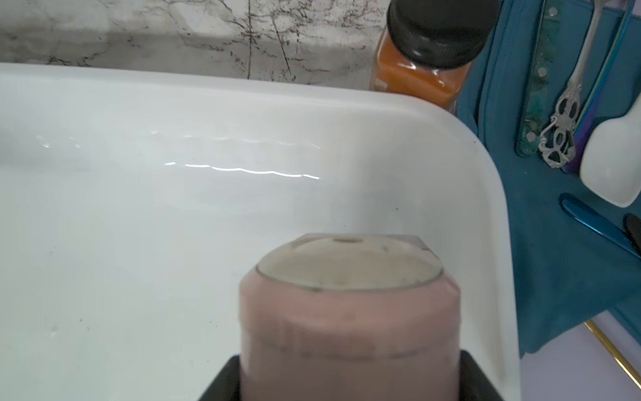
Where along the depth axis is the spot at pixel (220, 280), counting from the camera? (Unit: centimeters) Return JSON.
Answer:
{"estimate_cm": 21.3}
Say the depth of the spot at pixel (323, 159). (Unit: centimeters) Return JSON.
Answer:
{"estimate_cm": 20.3}
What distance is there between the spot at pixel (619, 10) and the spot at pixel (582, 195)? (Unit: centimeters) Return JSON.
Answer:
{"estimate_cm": 14.3}
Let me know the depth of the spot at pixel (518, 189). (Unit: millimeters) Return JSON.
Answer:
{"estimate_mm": 204}
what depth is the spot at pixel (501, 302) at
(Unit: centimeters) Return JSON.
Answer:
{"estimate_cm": 13.2}
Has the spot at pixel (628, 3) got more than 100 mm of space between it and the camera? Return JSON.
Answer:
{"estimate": true}
